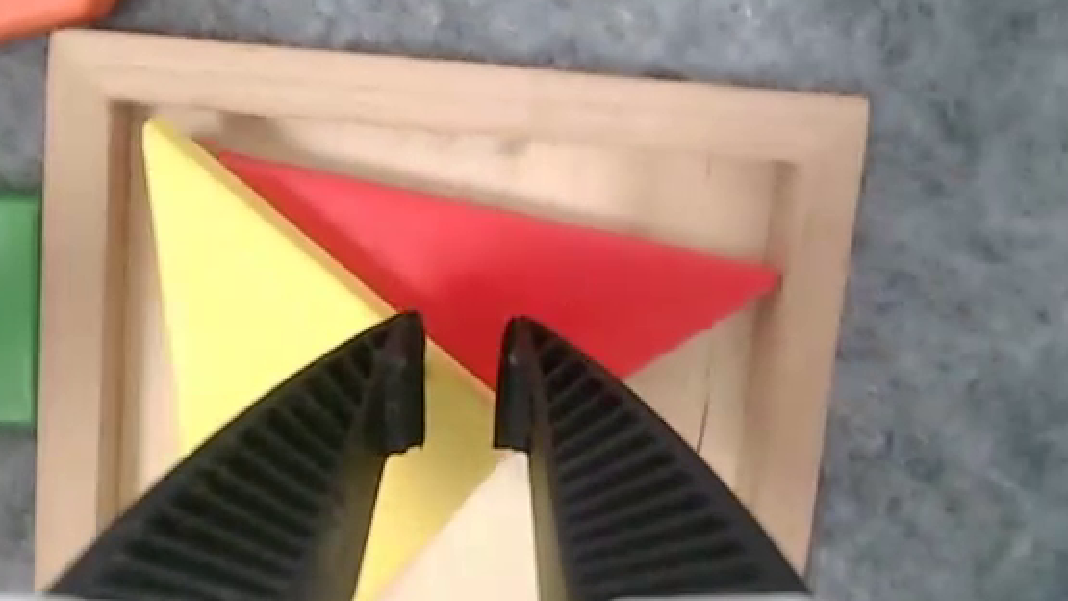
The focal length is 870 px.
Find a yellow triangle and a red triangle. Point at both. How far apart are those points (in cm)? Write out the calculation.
Yellow triangle: at (258, 301), depth ≈ 12.6 cm
Red triangle: at (472, 264), depth ≈ 13.0 cm
Gap in the image plane ≈ 3.1 cm
Depth gap = 13.0 − 12.6 = 0.4 cm
Distance = √(gap in the image plane² + depth gap²) = √(3.1² + 0.4²) = 3.1 cm
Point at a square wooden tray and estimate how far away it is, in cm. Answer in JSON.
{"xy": [741, 172], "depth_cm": 13.5}
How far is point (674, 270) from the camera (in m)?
0.130
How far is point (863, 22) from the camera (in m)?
0.135
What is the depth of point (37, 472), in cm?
13.5
